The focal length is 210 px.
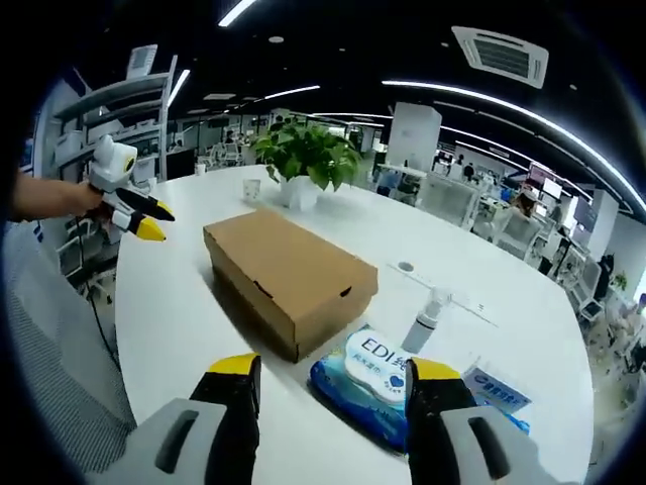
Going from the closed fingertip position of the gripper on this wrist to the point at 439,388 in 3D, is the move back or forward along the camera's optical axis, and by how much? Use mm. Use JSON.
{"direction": "back", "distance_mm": 56}

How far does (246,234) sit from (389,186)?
4.314m

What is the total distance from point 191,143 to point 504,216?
287.75 inches

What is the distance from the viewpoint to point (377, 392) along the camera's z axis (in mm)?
167

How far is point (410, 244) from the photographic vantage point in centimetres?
61.9

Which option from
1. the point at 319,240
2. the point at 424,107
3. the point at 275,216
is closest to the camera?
the point at 319,240

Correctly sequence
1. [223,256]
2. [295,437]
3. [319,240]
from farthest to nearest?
[319,240]
[223,256]
[295,437]

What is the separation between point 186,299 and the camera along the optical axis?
0.309 metres

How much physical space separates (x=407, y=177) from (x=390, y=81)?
2.165 meters

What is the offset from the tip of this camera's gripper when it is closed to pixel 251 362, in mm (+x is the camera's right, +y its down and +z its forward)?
(-53, -3, -33)

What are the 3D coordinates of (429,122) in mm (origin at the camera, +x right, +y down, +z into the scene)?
(2462, -3495, 4235)

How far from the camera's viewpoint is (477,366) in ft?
0.656

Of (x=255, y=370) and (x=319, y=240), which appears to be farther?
(x=319, y=240)

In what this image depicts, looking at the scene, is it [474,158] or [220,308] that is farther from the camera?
[474,158]

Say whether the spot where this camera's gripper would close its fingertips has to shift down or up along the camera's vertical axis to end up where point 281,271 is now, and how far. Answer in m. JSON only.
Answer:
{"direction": "up", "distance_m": 0.040}

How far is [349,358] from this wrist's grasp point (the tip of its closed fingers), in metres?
0.089

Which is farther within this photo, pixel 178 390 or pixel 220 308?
pixel 220 308

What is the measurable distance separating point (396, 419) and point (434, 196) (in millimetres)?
1921

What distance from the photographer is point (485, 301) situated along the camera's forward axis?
1.356 ft

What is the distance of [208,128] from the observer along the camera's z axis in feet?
15.377

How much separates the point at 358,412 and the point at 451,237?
0.741 meters

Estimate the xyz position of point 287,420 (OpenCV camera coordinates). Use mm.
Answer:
(-51, 180, 184)

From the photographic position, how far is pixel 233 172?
4.428 ft

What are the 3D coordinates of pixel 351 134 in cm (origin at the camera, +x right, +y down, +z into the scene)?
(51.9, -347.8, 522.5)

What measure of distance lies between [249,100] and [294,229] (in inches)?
263.93

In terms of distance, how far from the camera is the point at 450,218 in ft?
5.412

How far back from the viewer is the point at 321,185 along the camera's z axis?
2.175 feet
